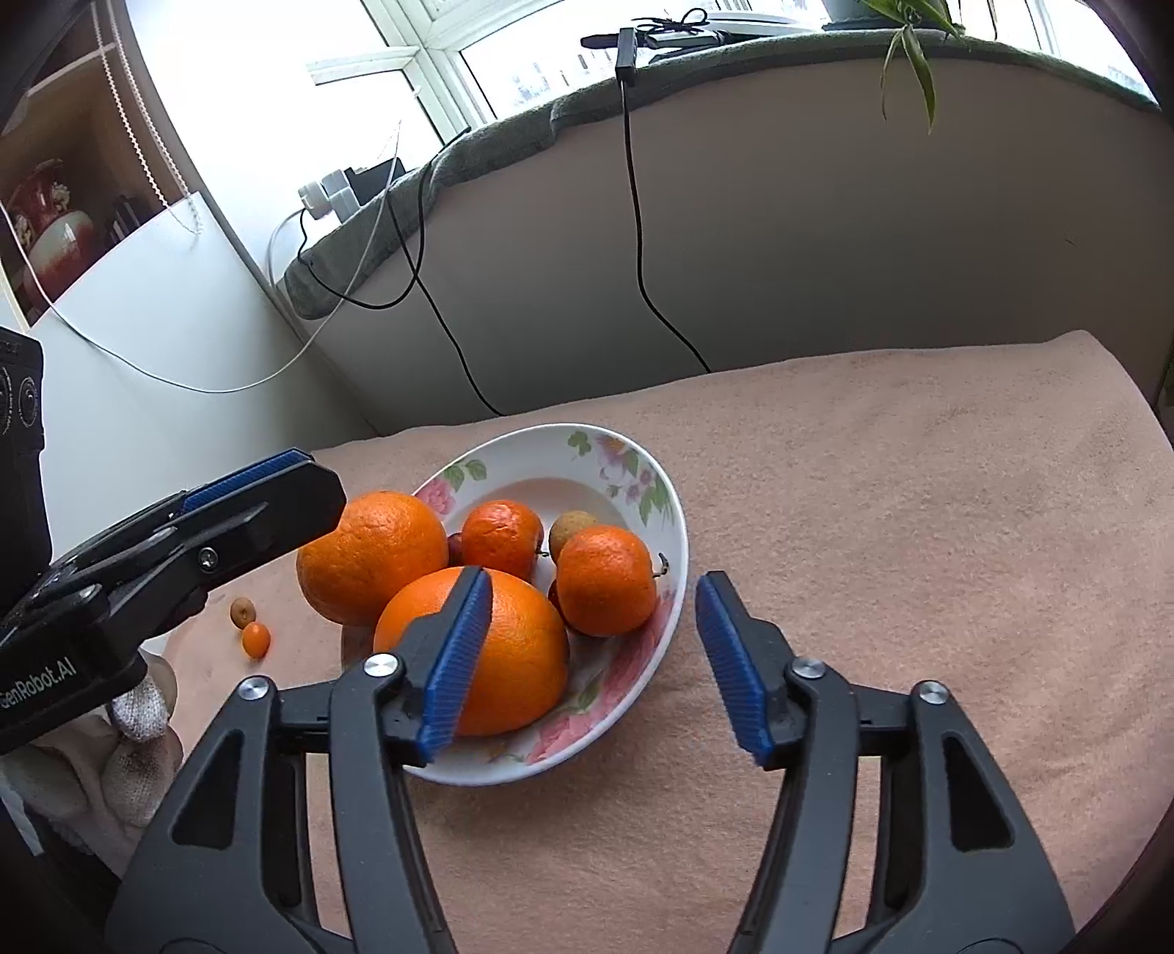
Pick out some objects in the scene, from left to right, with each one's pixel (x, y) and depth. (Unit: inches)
- white power adapter: [334, 192], 15.6 in
- large orange fruit: [381, 542], 6.4 in
- large orange fruit: [503, 536], 7.1 in
- large orange fruit: [520, 674], 5.1 in
- white floral plate: [554, 470], 9.0 in
- large orange fruit: [605, 585], 5.1 in

